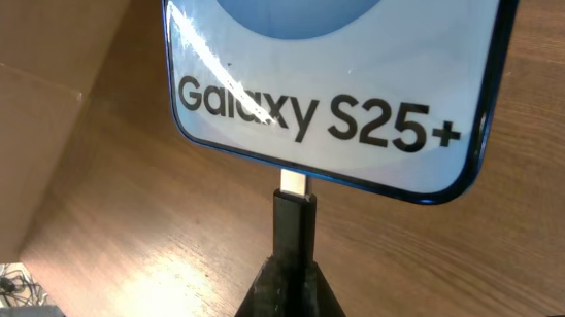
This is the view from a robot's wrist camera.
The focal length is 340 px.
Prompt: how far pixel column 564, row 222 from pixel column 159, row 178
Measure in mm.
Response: Approximately 576 mm.

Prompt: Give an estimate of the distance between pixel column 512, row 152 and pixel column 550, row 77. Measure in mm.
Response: Approximately 92 mm.

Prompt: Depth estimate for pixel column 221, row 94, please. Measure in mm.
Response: Approximately 68 mm.

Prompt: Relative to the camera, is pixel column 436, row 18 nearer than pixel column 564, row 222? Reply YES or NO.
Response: YES.

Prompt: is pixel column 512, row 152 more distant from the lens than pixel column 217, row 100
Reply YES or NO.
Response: YES.

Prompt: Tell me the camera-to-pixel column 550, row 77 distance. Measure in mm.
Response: Approximately 349 mm.

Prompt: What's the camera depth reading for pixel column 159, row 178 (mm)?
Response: Approximately 605 mm.

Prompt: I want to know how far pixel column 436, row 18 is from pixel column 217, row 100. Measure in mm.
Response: Approximately 43 mm.

